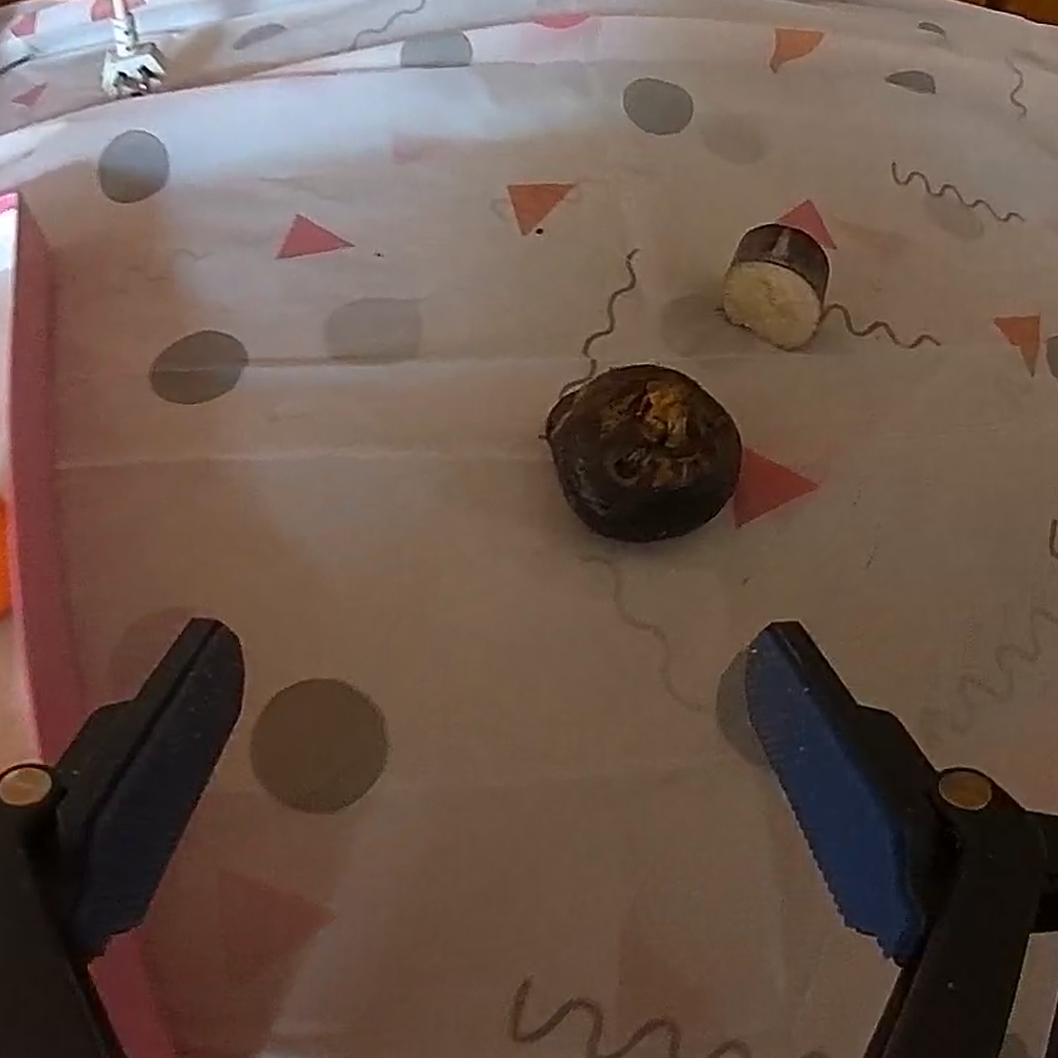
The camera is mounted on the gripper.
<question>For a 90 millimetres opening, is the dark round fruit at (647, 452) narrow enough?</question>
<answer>Yep</answer>
